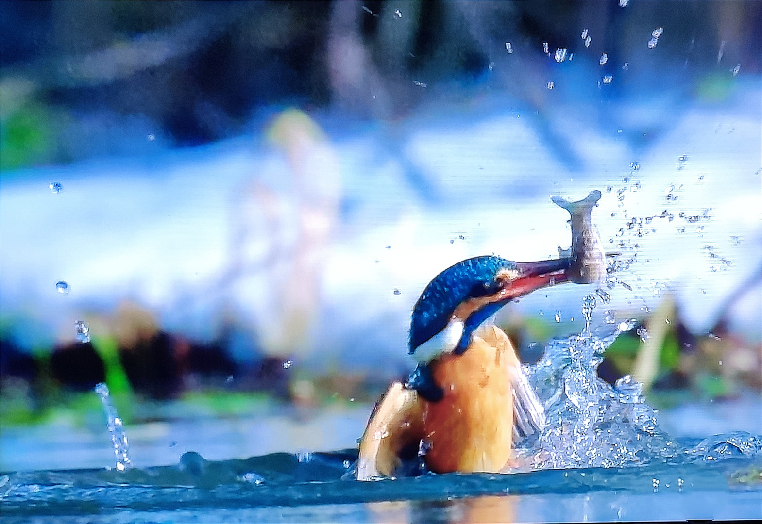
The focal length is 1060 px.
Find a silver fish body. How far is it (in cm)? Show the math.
Position in the image: (584, 240)
Endpoints: (580, 200), (589, 283)
Span in pixels = √((589 - 580)² + (283 - 200)²) = 83 px
Physical span ≈ 2.8 cm
Depth = focal length × physical span / span in pixels = 1060 × 2.8 / 83 = 35.8 cm
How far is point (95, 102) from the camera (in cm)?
35.9
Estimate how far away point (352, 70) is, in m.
0.357
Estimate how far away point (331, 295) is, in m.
0.356
